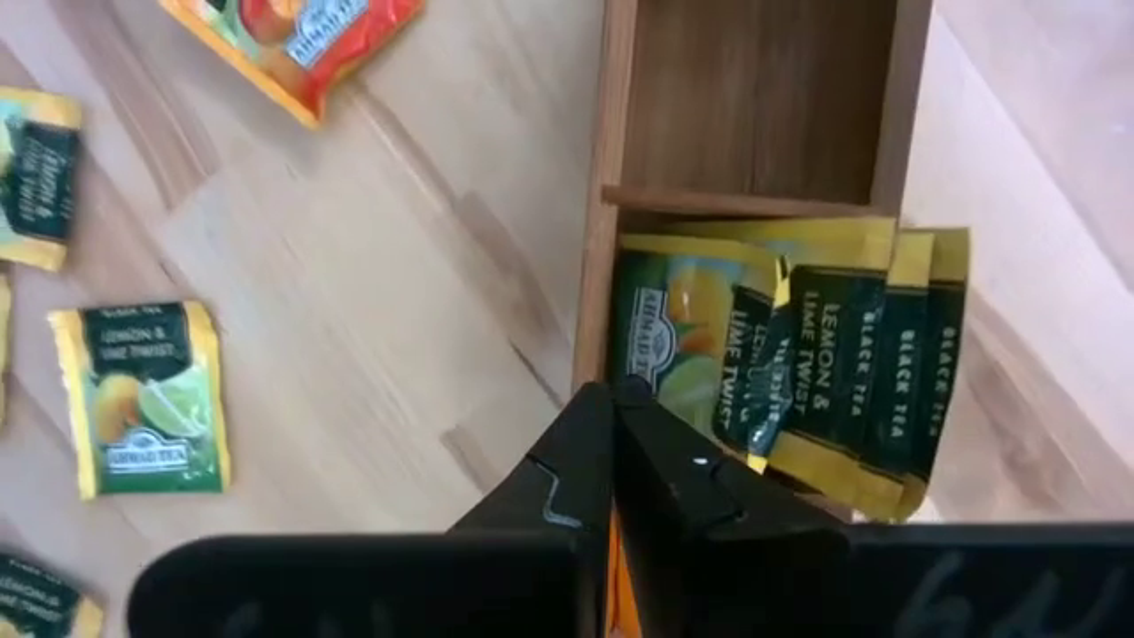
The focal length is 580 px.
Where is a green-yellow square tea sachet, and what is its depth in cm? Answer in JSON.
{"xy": [139, 351], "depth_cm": 22.2}
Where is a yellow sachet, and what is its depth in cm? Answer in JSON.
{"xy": [41, 116], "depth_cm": 21.5}
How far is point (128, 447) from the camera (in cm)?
22.5
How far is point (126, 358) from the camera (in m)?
0.222
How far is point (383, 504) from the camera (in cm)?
22.3
